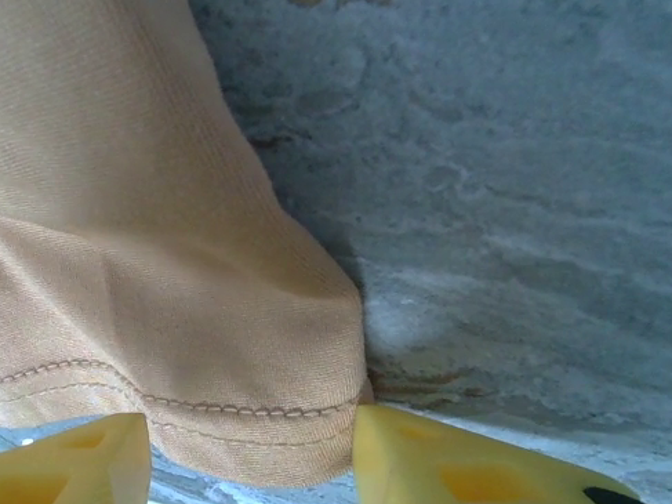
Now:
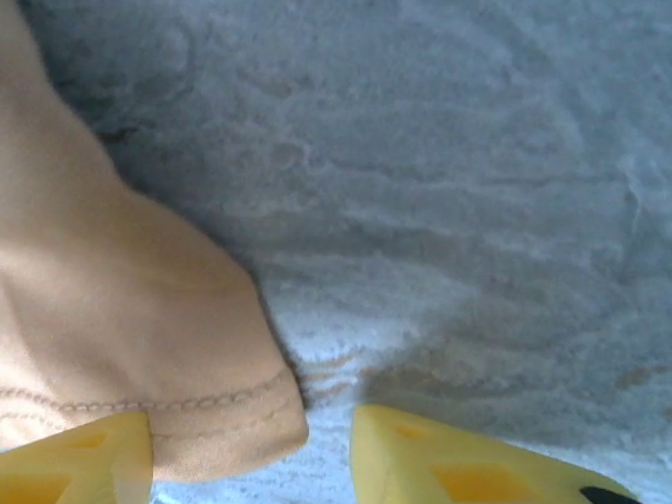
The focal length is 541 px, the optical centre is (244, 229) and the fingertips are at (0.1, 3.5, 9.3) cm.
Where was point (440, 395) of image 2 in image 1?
[544, 423]
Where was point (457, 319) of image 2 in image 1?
[583, 352]
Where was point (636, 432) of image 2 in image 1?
out of view
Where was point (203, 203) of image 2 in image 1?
[341, 215]
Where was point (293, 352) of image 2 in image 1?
[397, 364]
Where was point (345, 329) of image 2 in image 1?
[459, 348]
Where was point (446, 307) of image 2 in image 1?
[574, 339]
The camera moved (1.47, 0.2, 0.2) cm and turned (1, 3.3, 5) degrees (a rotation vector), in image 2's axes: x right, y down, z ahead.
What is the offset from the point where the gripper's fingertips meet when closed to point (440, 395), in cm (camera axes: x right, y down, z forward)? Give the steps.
In image 1: (544, 423)
Lens distortion: small
Without the rotation = (544, 423) rotated by (-1, -3.3, -5) degrees = (522, 403)
Parallax in x = 522 - 440 = 82 px
Pixels from centre = 522 - 244 = 278 px
Depth = (focal length * move right - pixels from centre * move ahead) / parallax = (541 * 1.47 - 278 * 0.2) / 82 = (795.27 - 55.6) / 82 = 739.67 / 82 = 9.0 cm
Right of the camera = (x - centre x) * depth / focal length = (440 - 244) * 9.0 / 541 = 3.3 cm
Down from the camera = (y - centre y) * depth / focal length = (395 - 229) * 9.0 / 541 = 2.8 cm
From the fingertips = (right, down, depth) - fingertips = (3.3, 2.8, 9.0) - (0.1, 3.5, 9.3) = (3.2, -0.7, -0.3) cm
Between the fingers? maybe
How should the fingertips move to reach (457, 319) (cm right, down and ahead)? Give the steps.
In image 1: (583, 352)
Lens distortion: small
Without the rotation = (583, 352) rotated by (-1, -3.3, -5) degrees = (552, 330)
Parallax in x = 552 - 457 = 95 px
Pixels from centre = 552 - 244 = 308 px
Depth = (focal length * move right - pixels from centre * move ahead) / parallax = (541 * 1.47 - 308 * 0.2) / 95 = (795.27 - 61.6) / 95 = 733.67 / 95 = 7.7 cm
Right of the camera = (x - centre x) * depth / focal length = (457 - 244) * 7.7 / 541 = 3.0 cm
Down from the camera = (y - centre y) * depth / focal length = (319 - 229) * 7.7 / 541 = 1.3 cm
From the fingertips = (right, down, depth) - fingertips = (3.0, 1.3, 7.7) - (0.1, 3.5, 9.3) = (2.9, -2.2, -1.6) cm
Between the fingers? no
